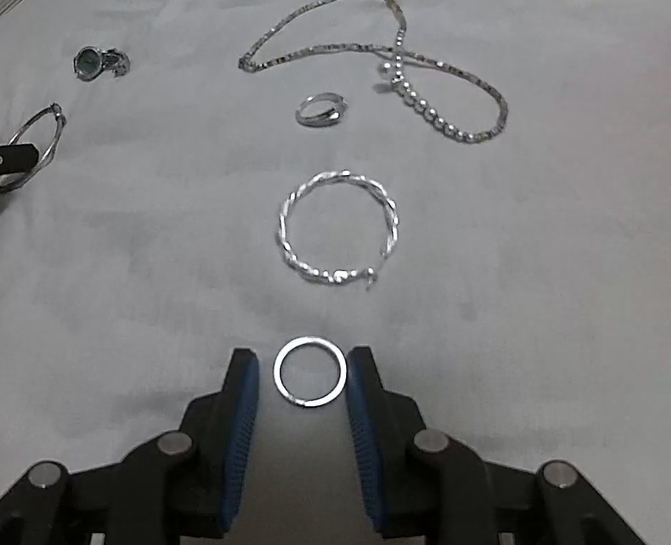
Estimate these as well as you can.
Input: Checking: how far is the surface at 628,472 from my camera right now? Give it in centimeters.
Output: The camera is 8.4 centimeters from the surface at 628,472.
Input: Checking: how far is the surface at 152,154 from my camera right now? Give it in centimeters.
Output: The camera is 17.2 centimeters from the surface at 152,154.
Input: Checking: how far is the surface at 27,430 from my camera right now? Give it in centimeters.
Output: The camera is 12.0 centimeters from the surface at 27,430.
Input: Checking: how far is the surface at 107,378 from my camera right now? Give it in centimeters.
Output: The camera is 12.5 centimeters from the surface at 107,378.
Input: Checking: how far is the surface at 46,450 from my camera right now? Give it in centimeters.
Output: The camera is 11.5 centimeters from the surface at 46,450.
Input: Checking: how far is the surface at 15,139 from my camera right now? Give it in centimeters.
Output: The camera is 21.8 centimeters from the surface at 15,139.
